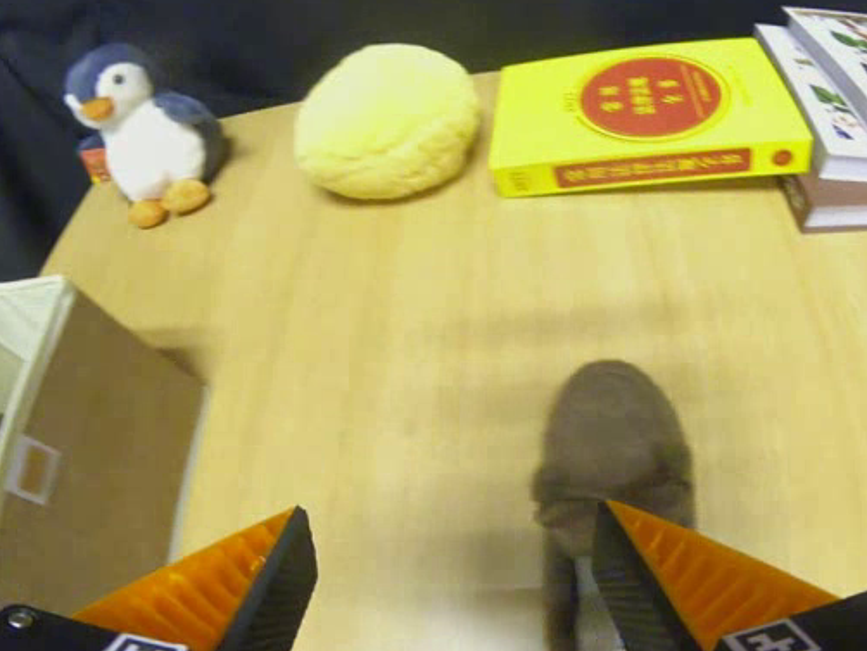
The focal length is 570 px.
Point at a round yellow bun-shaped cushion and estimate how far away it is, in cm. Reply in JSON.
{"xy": [389, 107], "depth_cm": 43.5}
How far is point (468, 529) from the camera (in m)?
0.322
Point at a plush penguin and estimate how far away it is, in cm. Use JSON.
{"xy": [159, 130], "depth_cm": 51.8}
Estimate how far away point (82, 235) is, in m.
0.606
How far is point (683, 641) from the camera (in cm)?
7.4
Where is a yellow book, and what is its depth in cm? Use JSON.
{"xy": [674, 113], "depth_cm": 42.9}
